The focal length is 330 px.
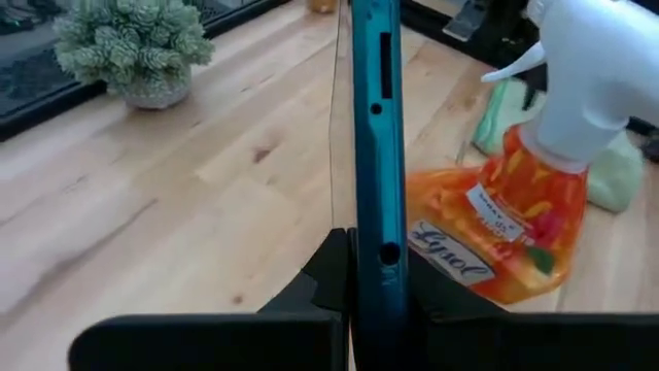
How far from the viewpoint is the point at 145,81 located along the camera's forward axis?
36.1cm

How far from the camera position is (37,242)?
30.9 cm

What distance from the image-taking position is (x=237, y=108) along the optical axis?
45.5cm

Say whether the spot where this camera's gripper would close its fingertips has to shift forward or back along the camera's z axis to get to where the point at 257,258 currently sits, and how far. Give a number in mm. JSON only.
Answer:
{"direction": "forward", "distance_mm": 225}

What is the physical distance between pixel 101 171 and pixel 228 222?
0.507 ft

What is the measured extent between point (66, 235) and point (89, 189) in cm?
5.5

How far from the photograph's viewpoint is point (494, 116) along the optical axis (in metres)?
0.51

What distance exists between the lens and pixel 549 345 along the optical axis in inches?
1.38

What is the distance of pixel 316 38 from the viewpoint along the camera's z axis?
23.18 inches

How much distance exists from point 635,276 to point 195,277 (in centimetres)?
49.2

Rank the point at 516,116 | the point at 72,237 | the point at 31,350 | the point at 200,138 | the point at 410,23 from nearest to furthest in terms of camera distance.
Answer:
the point at 31,350, the point at 72,237, the point at 200,138, the point at 516,116, the point at 410,23

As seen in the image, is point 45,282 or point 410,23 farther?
point 410,23

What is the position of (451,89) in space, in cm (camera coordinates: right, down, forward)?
(20.0, -16.7, 55.7)

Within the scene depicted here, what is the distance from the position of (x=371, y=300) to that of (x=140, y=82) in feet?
1.29

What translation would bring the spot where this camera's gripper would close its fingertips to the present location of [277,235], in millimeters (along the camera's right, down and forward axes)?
(-68, 30, 243)

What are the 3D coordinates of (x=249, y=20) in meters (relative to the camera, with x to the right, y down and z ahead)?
(-0.148, -0.302, 0.593)

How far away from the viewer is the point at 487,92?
56.8 centimetres

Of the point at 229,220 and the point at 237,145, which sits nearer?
the point at 229,220

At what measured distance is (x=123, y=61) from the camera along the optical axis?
0.32m

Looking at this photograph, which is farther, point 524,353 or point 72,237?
point 72,237

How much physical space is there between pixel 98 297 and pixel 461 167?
0.43m

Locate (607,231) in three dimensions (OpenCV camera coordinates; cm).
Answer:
(35.3, 5.4, 42.3)

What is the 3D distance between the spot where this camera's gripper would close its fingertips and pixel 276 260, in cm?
24.1

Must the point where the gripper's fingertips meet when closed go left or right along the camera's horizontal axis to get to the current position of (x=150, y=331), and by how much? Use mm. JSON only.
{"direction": "left", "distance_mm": 28}

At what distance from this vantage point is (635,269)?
1.294 ft

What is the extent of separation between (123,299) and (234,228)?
0.378 ft

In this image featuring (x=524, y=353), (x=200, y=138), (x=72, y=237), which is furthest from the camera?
(x=200, y=138)
